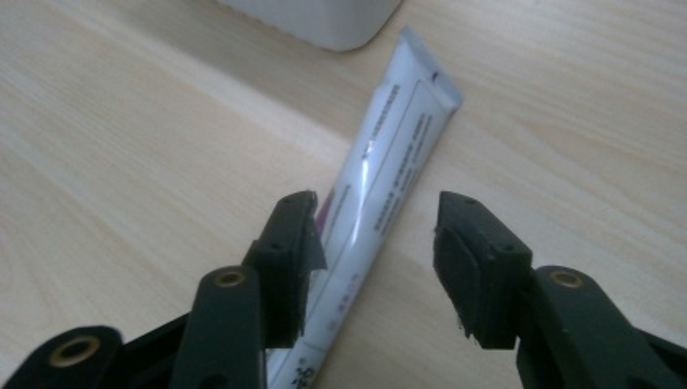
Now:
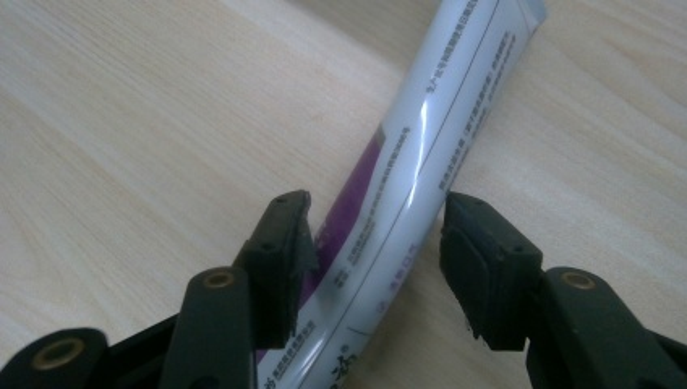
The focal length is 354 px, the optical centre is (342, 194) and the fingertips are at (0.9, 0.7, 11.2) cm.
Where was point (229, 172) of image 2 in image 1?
[217, 229]
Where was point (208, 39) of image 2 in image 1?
[203, 126]
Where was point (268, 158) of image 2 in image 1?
[248, 216]
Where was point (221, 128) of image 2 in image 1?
[211, 194]
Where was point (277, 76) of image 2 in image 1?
[257, 152]
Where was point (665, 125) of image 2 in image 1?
[559, 175]
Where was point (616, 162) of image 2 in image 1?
[526, 205]
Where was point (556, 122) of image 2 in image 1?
[476, 176]
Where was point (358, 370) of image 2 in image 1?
out of view
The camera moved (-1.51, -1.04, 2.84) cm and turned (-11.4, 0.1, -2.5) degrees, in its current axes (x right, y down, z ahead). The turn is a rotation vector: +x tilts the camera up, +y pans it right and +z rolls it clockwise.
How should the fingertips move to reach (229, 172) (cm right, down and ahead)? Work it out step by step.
Match in image 1: (217, 229)
Lens distortion: small
Corrected for the turn = (217, 229) rotated by (11.4, -0.1, 2.5) degrees = (216, 153)
Parallax in y = 153 - 172 = -19 px
Pixels from centre = 153 - 194 = -41 px
Depth = (focal length * move down - pixels from centre * move ahead) / parallax = (354 * (-1.04) - (-41) * 2.84) / (-19) = (-368.16 - (-116.44)) / (-19) = -251.72 / (-19) = 13.2 cm
Right of the camera = (x - centre x) * depth / focal length = (229 - 342) * 13.2 / 354 = -4.2 cm
Down from the camera = (y - centre y) * depth / focal length = (172 - 194) * 13.2 / 354 = -0.8 cm
From the fingertips = (right, down, depth) - fingertips = (-4.2, -0.8, 13.2) - (0.9, 0.7, 11.2) = (-5.1, -1.5, 2.0) cm
Between the fingers? no
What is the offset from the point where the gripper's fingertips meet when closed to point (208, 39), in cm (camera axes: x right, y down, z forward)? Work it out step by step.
Match in image 1: (203, 126)
Lens distortion: small, but the point shifts too little to triangulate reliably
Depth: about 14.0 cm
Right of the camera = (x - centre x) * depth / focal length = (208 - 342) * 14.0 / 354 = -5.3 cm
Down from the camera = (y - centre y) * depth / focal length = (39 - 194) * 14.0 / 354 = -6.1 cm
From the fingertips = (right, down, depth) - fingertips = (-5.3, -6.1, 14.0) - (0.9, 0.7, 11.2) = (-6.2, -6.8, 2.8) cm
Between the fingers? no
